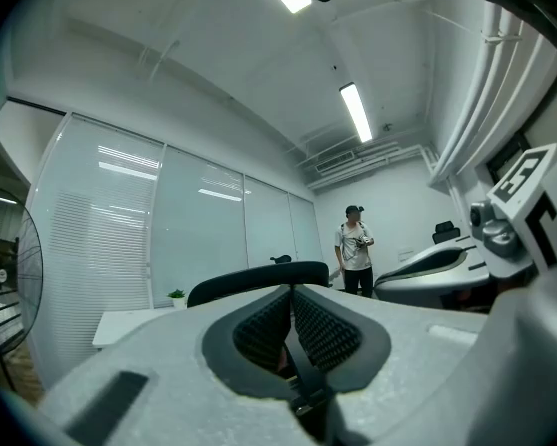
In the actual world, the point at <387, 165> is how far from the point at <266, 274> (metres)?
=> Around 3.577m.
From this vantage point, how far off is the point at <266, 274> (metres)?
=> Around 0.243m.
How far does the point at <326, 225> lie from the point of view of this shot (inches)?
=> 134.0in.
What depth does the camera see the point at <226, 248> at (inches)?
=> Roughly 65.5in from the viewpoint.
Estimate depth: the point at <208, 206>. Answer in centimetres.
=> The depth is 159.4cm.
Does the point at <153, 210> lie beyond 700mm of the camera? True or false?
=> True
